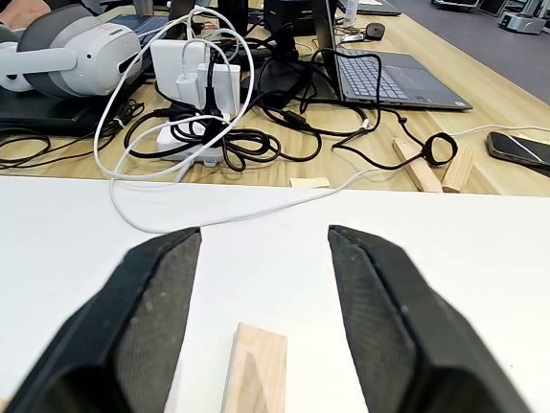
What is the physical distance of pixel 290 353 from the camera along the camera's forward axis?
0.188 meters

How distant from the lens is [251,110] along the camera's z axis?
0.424 meters

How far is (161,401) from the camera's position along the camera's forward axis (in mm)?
68

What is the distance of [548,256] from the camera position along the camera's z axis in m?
0.260

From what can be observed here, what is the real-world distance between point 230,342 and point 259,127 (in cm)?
28.5

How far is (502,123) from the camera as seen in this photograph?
448 mm

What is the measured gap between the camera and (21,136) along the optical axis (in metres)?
0.343

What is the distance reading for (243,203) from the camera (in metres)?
0.283

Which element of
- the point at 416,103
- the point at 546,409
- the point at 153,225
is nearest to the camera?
the point at 546,409

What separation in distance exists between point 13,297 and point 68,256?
4.3 centimetres

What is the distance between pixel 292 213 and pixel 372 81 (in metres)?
0.351

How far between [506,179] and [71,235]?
453 millimetres

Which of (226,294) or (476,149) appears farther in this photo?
(476,149)

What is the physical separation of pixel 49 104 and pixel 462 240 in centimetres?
49.1

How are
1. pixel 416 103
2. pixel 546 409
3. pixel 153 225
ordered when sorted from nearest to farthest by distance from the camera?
pixel 546 409
pixel 153 225
pixel 416 103

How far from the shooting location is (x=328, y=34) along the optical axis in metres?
0.460

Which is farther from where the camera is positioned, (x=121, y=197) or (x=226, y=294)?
(x=121, y=197)

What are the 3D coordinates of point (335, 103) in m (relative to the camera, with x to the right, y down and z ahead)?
(0.095, -0.162, 0.468)

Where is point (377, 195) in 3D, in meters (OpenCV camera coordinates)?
(0.104, -0.011, 0.303)

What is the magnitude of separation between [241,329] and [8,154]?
1.104 feet

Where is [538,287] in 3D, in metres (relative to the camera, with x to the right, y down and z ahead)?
(0.210, 0.065, 0.237)

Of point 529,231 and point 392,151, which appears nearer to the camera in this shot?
point 529,231

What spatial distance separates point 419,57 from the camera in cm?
65.3
